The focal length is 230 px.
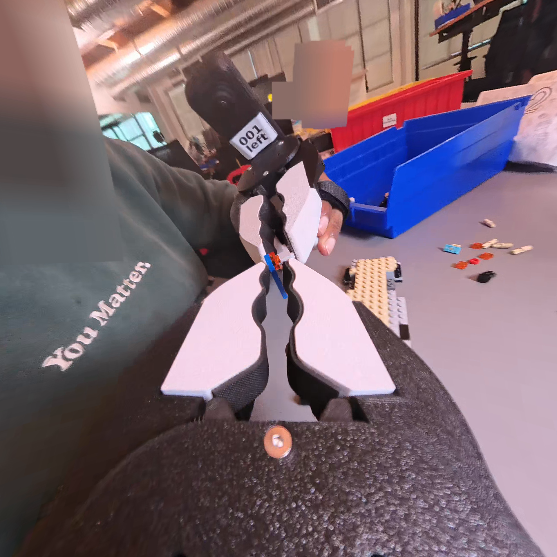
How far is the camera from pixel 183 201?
1.244 ft

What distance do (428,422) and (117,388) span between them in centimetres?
23.7

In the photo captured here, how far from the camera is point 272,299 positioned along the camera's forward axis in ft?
1.053

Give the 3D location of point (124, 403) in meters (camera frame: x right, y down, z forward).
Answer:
(-0.040, 0.032, 0.060)

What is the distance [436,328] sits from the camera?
20.9 cm

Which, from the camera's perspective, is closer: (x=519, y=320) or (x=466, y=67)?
(x=519, y=320)

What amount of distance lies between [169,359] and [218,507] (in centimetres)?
4.1

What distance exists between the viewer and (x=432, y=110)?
74.1 cm

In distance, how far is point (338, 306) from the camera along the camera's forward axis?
9.3cm

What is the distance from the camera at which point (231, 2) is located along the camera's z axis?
12.442 feet

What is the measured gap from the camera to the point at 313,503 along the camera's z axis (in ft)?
0.136

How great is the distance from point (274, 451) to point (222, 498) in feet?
0.045

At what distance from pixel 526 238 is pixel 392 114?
702 mm

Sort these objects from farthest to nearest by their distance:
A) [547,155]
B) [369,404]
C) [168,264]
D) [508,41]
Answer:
[508,41] → [547,155] → [168,264] → [369,404]

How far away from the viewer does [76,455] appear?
16.4cm

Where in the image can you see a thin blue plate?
(276, 281)

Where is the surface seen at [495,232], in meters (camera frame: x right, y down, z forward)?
(0.264, -0.056, 0.285)

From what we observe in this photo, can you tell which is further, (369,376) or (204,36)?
(204,36)
